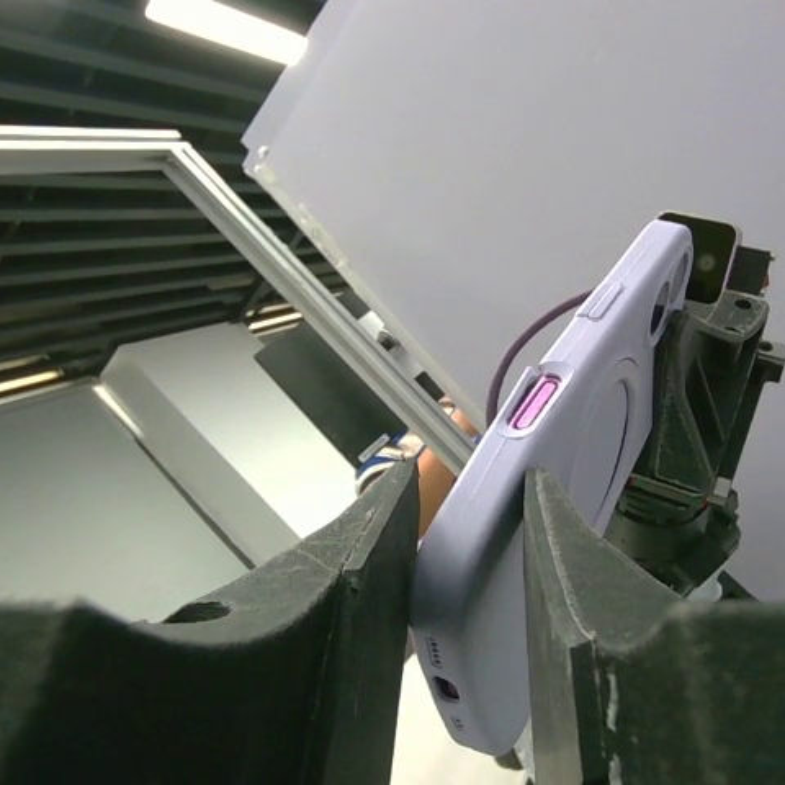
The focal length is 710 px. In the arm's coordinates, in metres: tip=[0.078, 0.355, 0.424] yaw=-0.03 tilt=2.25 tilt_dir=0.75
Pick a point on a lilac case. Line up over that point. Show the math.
Lilac case: pixel (573, 424)
Where the gripper would land: (469, 478)
Offset right in the image ≈ 0.026 m
Offset up in the image ≈ 0.013 m
Image right, in the arm's axes = (cos(yaw), sin(yaw)) = (cos(-0.03), sin(-0.03)) = (1.000, -0.030)
Image up, in the arm's axes = (-sin(yaw), cos(yaw)) = (0.030, 1.000)
Move = offset right * image right + offset up * image up = 0.026 * (1.000, -0.030) + 0.013 * (0.030, 1.000) = (0.026, 0.012) m
Target = tip + move = (0.078, 0.355) + (0.026, 0.012) = (0.104, 0.367) m
Distance to move = sqrt(0.026^2 + 0.012^2) = 0.029 m
Already lined up (within 0.02 m)? 0.029 >= 0.02, so no
